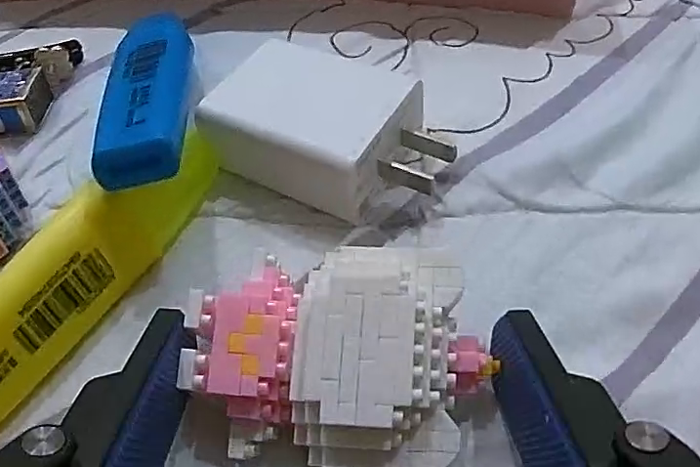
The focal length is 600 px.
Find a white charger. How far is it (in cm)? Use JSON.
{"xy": [327, 130], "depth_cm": 14.3}
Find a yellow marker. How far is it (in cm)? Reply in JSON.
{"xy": [77, 267], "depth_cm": 12.6}
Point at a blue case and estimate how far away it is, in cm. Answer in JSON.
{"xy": [137, 148], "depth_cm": 12.5}
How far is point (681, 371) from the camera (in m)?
0.107
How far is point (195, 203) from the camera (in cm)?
15.3
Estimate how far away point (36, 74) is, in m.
0.188
